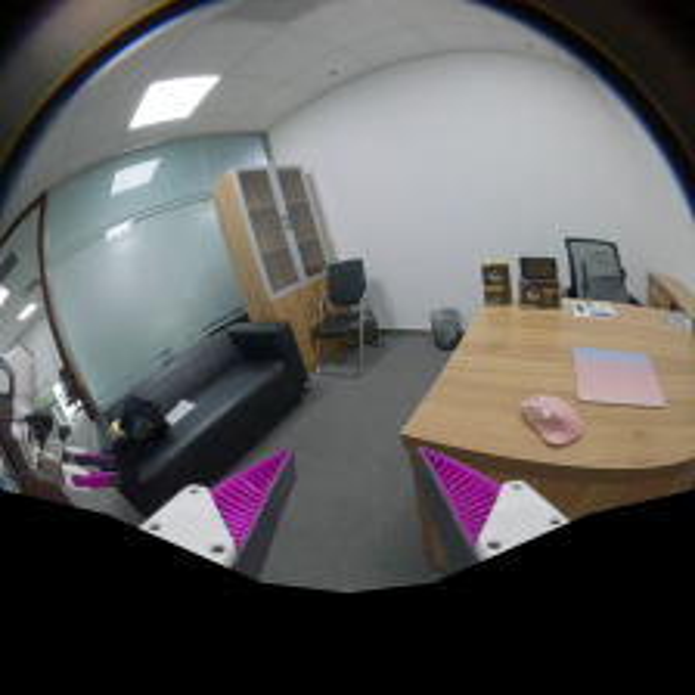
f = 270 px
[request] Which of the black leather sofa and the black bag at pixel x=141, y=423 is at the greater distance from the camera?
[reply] black leather sofa
